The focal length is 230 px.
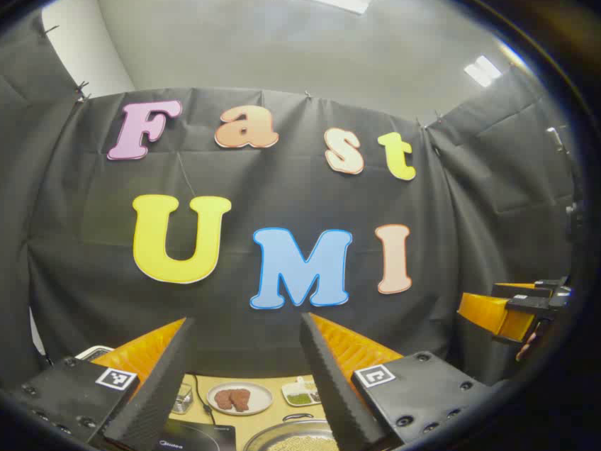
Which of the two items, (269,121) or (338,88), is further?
(338,88)

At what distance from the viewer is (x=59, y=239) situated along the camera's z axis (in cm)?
48.8

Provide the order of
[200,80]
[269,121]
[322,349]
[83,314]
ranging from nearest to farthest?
[322,349]
[83,314]
[269,121]
[200,80]

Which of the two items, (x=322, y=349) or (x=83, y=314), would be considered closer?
(x=322, y=349)

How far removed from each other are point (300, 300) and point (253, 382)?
418 millimetres

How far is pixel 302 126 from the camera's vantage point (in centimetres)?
94.1

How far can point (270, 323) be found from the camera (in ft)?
2.418

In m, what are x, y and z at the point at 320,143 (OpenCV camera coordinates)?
(0.105, -0.405, 0.945)

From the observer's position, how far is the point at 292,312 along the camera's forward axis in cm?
76.7

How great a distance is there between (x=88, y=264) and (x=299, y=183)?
89.0cm

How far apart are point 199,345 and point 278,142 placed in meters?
0.944

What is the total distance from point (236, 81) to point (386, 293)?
2560mm

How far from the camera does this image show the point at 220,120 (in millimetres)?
834

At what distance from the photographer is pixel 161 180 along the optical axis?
698 millimetres

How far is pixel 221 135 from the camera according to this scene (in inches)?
31.96

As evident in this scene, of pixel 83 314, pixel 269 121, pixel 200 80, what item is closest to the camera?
pixel 83 314

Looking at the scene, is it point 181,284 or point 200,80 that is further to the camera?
point 200,80

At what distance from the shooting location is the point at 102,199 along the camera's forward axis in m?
0.595

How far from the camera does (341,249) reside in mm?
854

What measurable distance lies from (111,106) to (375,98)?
8.526 ft

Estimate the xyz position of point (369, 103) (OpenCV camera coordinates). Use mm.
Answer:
(938, -1611, 2276)

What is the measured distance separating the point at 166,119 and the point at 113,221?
1.827 feet

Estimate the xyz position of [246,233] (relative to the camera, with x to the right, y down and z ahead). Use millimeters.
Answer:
(-183, 32, 762)
